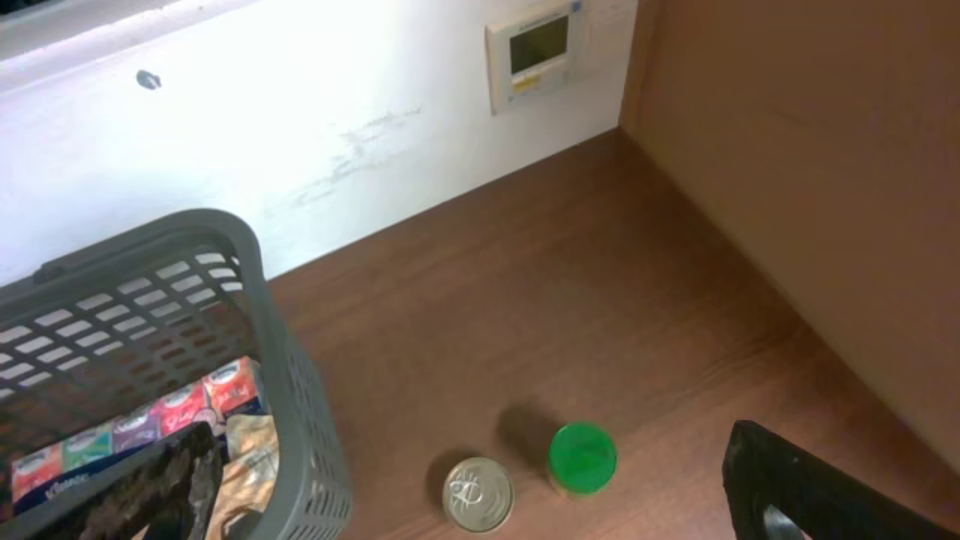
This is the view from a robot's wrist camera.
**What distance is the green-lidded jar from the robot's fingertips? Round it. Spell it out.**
Forty-two centimetres

